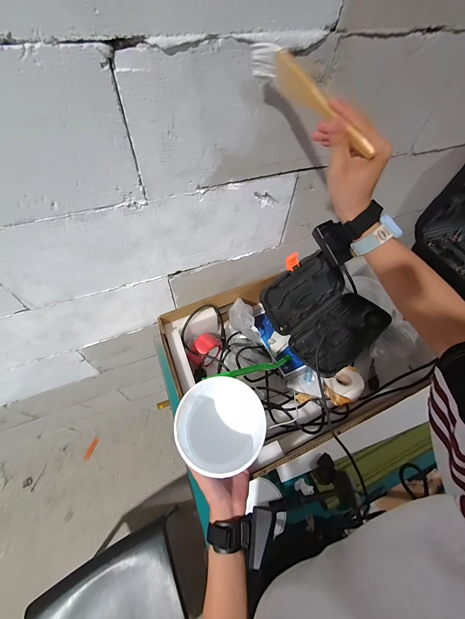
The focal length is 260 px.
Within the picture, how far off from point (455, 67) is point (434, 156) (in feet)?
0.63

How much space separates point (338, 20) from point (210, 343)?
0.61 metres

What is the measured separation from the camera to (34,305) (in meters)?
0.53

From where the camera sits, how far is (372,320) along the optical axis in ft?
2.22

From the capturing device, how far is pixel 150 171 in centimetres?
41.9

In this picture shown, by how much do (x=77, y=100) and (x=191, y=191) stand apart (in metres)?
0.20

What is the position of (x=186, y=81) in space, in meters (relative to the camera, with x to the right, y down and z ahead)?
(-0.061, -0.301, 0.345)

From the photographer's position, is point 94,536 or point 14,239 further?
point 94,536

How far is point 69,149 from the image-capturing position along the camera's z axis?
35.5cm

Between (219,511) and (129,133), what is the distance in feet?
1.84

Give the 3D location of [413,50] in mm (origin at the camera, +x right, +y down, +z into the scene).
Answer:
(299, -429, 433)

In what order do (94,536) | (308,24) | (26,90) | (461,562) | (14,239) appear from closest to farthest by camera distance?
1. (461,562)
2. (26,90)
3. (308,24)
4. (14,239)
5. (94,536)

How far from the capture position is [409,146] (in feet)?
1.95

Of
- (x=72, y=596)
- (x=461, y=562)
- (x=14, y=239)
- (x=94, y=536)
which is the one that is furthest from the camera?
(x=94, y=536)

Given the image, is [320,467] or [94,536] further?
[94,536]

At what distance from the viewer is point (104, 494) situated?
108.6 centimetres

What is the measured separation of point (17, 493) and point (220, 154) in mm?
1406

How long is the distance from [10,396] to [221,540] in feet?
2.39

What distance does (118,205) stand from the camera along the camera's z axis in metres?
0.44

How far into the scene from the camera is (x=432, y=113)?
549 mm

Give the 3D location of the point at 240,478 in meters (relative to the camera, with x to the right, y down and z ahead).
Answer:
(0.013, 0.272, 0.421)

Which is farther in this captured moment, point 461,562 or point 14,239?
point 14,239

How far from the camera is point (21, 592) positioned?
0.91 meters
